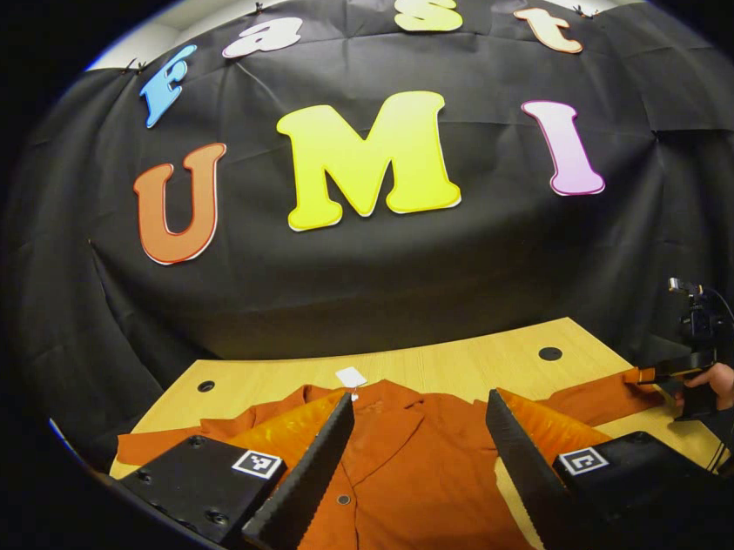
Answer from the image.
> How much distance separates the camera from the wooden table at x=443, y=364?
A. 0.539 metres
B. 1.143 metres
A
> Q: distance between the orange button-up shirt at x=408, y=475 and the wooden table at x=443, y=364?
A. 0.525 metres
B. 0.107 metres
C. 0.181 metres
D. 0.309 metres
D
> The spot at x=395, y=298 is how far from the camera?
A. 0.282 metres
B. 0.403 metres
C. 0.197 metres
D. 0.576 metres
D
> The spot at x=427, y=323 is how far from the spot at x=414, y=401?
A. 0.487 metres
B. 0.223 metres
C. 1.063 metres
B
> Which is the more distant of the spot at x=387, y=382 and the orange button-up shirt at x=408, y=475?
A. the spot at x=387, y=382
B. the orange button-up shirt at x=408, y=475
A
